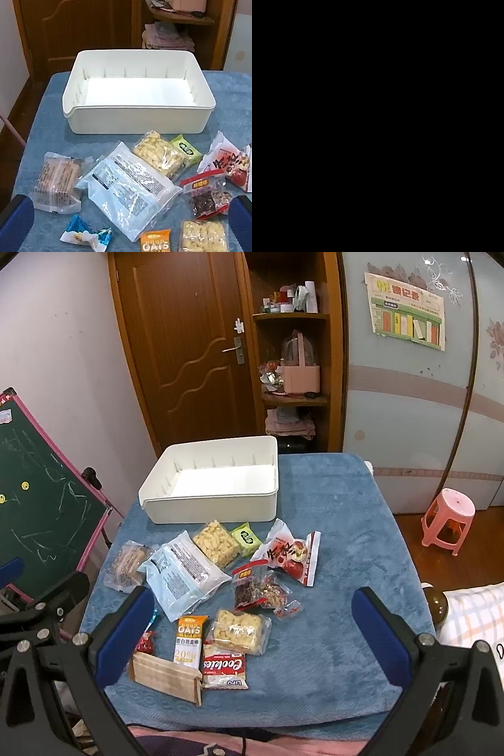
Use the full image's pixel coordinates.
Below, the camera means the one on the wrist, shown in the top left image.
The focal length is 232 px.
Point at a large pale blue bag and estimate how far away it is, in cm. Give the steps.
Pixel: (130, 185)
Edges: (100, 160), (156, 216)
Size in the image = √((156 - 100)² + (216 - 160)²) = 79 px
Real size ≈ 13.5 cm
Depth = focal length · real size / size in the image = 232 · 13.5 / 79 = 39.6 cm
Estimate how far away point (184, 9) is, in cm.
102.4
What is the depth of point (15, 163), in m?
1.257
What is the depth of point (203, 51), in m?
1.148
